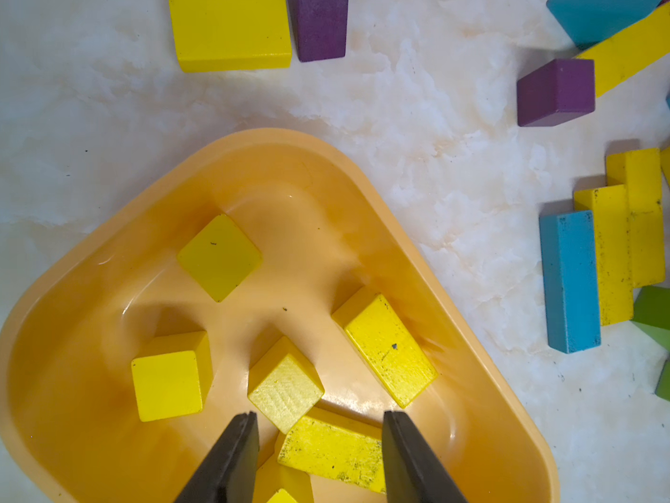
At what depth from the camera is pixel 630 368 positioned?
263 millimetres

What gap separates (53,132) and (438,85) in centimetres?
22.4

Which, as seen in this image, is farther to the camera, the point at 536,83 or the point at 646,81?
the point at 646,81

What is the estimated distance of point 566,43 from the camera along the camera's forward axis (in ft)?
0.766

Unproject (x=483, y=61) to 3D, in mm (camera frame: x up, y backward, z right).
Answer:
(118, -218, 97)

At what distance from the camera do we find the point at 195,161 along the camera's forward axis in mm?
116

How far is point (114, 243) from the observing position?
11.5 centimetres

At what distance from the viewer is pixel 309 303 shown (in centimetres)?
19.3

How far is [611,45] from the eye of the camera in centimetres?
22.4

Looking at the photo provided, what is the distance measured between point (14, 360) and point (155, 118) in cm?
12.3

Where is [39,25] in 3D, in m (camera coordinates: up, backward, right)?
(0.108, -0.154, -0.151)

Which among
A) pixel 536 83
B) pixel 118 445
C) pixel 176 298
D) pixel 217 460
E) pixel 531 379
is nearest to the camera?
pixel 217 460

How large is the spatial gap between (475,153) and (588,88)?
0.070m

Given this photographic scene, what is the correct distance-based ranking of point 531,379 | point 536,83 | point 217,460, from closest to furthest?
1. point 217,460
2. point 536,83
3. point 531,379

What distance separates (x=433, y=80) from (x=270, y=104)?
0.106m

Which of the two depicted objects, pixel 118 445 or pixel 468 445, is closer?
pixel 118 445

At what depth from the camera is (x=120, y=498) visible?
126 mm

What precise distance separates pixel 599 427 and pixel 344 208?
267mm

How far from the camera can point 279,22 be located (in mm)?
169

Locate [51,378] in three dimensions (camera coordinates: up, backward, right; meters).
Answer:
(-0.049, -0.124, -0.117)

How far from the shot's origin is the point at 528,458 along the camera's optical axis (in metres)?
0.170

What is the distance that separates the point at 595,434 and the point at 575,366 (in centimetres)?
5.6

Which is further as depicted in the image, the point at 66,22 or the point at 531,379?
the point at 531,379
